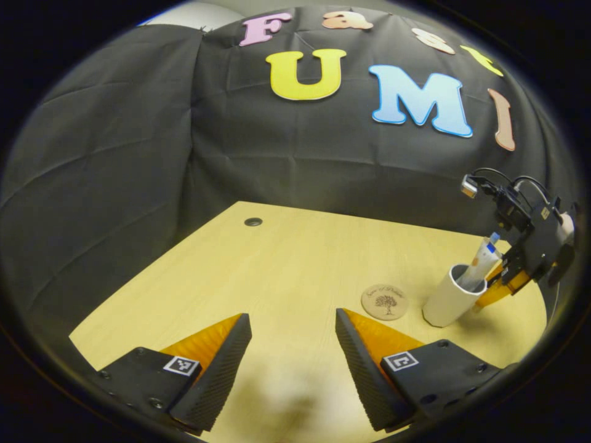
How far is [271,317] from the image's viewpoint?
30.3 centimetres

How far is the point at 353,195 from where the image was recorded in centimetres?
74.4

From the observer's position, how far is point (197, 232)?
579 mm

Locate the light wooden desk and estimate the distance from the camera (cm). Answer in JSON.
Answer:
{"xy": [265, 271], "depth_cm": 42.6}

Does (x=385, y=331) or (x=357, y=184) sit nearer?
(x=385, y=331)

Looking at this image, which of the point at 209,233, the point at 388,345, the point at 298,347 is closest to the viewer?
the point at 388,345

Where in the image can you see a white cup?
(447, 303)

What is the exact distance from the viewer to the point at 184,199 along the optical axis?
0.907 m

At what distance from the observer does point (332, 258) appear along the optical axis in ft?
1.564

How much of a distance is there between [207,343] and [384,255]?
1.616 ft

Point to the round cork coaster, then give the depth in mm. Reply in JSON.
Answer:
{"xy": [384, 302], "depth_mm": 326}

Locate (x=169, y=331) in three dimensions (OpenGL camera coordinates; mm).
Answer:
(-220, -218, -240)

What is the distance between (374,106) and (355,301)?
761 millimetres

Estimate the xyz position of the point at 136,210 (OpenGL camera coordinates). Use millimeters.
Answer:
(-684, 62, -647)

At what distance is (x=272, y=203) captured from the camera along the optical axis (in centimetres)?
84.5

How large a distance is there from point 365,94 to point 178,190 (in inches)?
39.14

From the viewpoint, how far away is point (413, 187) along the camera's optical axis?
25.94 inches

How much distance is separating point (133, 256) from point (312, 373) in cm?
88.1

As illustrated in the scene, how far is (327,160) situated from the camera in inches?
28.73

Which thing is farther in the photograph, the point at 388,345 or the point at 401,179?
the point at 401,179
